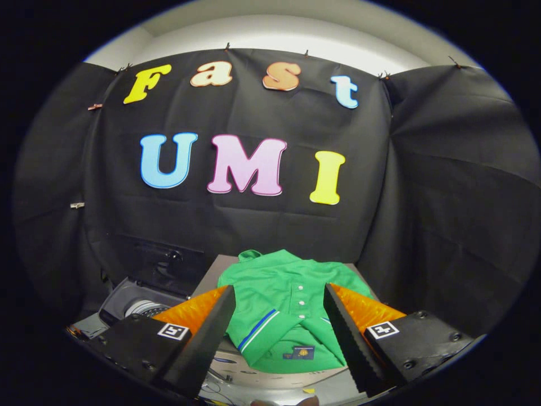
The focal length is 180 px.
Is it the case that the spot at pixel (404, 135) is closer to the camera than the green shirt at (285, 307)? No
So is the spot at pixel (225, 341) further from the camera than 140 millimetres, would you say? Yes
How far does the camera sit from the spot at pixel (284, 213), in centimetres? 91.0 centimetres
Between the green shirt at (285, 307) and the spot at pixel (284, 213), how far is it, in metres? 0.679 metres
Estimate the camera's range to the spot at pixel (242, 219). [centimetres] 88.7 centimetres
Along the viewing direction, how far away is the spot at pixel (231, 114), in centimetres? 79.2 centimetres
